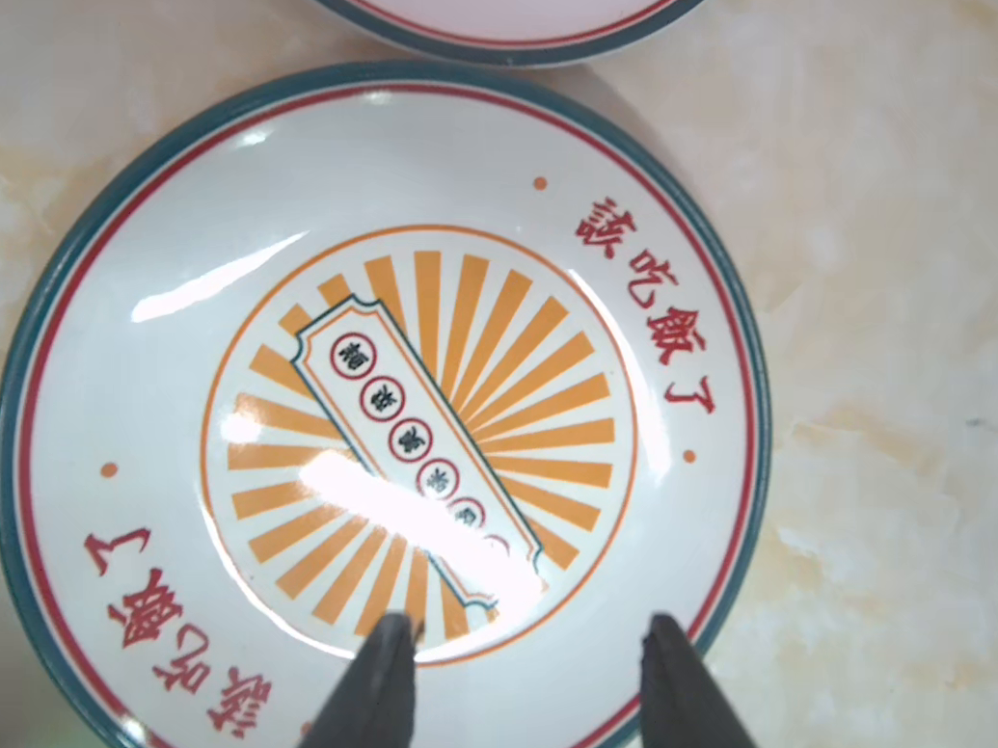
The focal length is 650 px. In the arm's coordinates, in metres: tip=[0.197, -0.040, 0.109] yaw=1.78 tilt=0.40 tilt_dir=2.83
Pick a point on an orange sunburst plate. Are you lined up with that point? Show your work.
Orange sunburst plate: at (384, 446)
Going straight down, the gripper lands at: (455, 421)
Gap right in the image: about -0.021 m
Gap up in the image: about -0.006 m
Image right, in the arm's axes = (cos(yaw), sin(yaw)) = (cos(1.78), sin(1.78)) = (-0.208, 0.978)
Image up, in the arm's axes = (-sin(yaw), cos(yaw)) = (-0.978, -0.208)
Move = gap right * image right + gap up * image up = -0.021 * (-0.208, 0.978) + (-0.006) * (-0.978, -0.208) = (0.010, -0.019) m
Goal = tip + move = (0.197, -0.040) + (0.010, -0.019) = (0.207, -0.059) m
Length of the move = sqrt(0.010^2 + (-0.019)^2) = 0.021 m
Lined up (within 0.02 m)? 0.021 >= 0.02, so no
